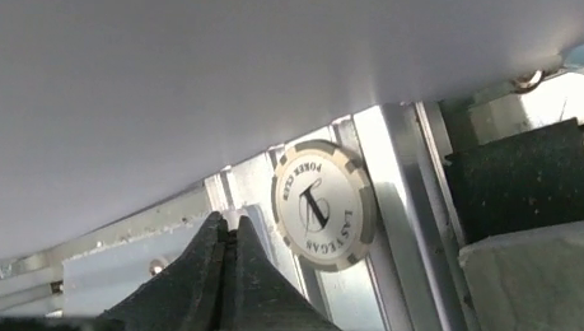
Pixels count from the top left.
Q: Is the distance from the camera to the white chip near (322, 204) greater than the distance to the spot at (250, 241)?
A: yes
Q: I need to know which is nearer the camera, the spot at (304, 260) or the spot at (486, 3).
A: the spot at (486, 3)
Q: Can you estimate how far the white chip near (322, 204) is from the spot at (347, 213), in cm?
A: 1.0 cm
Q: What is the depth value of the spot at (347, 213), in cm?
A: 16.2 cm
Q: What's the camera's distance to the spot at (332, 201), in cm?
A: 16.6 cm
